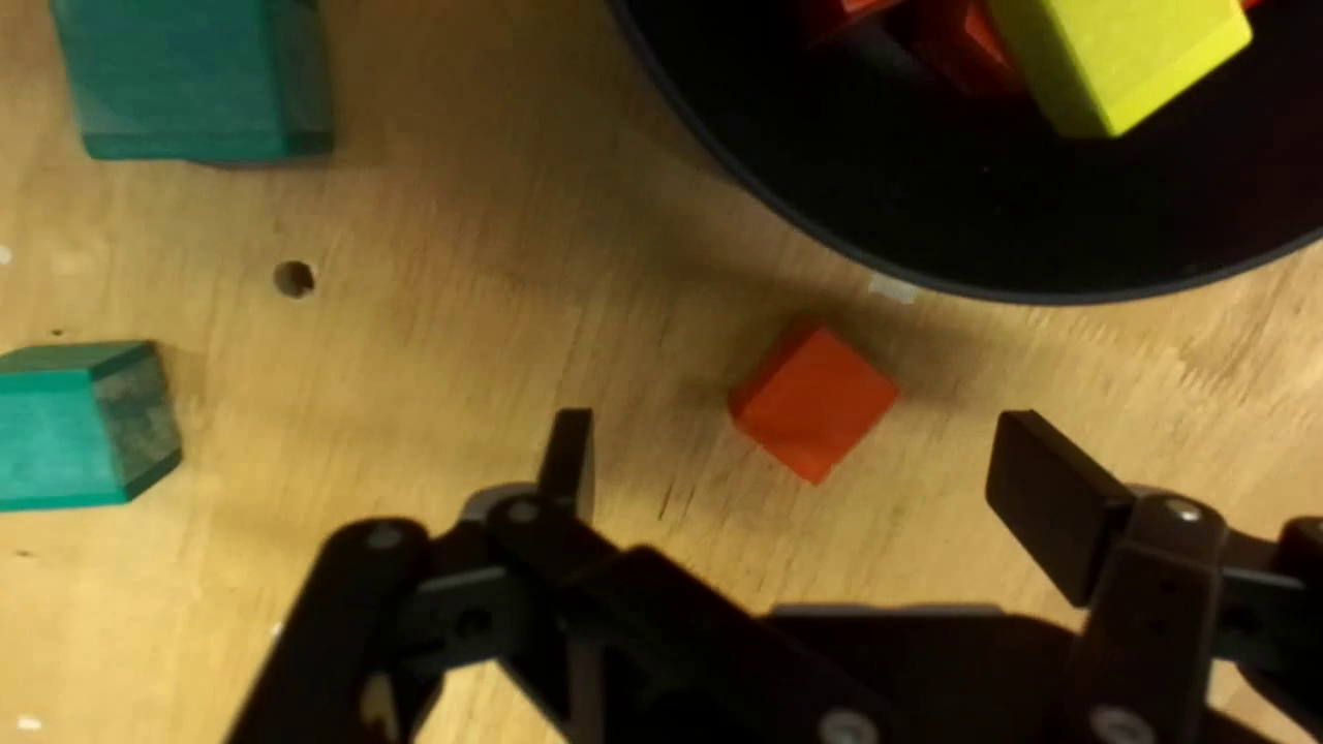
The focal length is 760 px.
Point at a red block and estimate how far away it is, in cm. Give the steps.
Pixel: (816, 409)
Opposite edges: (766, 451), (855, 349)
Apparent span = sqrt((855 - 766)**2 + (451 - 349)**2) = 135 px
Physical span ~ 3.3 cm
Distance from the camera = focal length * physical span / apparent span = 760 * 3.3 / 135 = 18.6 cm
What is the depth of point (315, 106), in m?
0.165
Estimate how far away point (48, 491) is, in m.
0.176
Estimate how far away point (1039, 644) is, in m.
0.090
